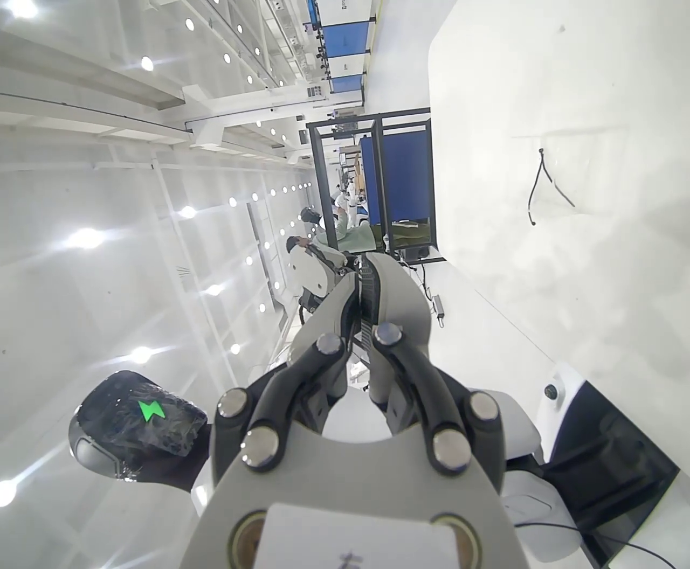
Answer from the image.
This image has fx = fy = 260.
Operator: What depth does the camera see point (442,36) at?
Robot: Approximately 55.8cm.
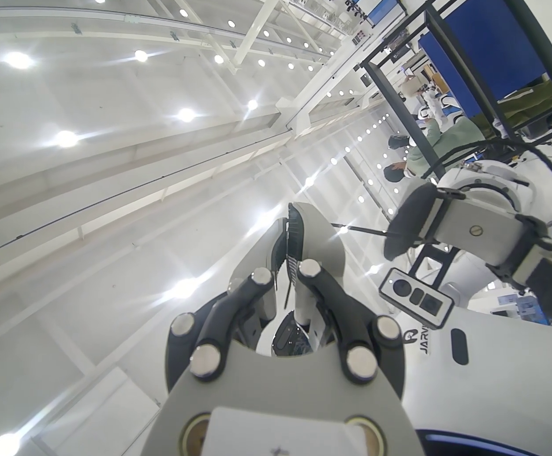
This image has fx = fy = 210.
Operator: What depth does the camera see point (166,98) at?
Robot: Approximately 390.6cm.
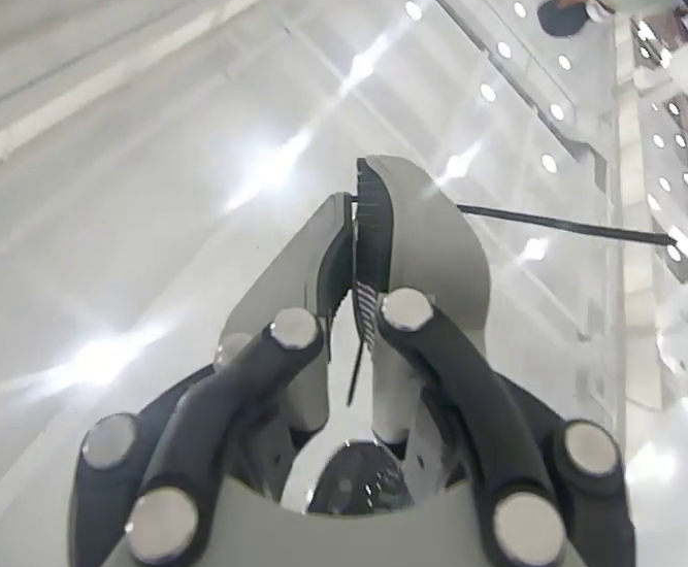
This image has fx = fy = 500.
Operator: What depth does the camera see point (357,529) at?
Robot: Approximately 6.9cm.
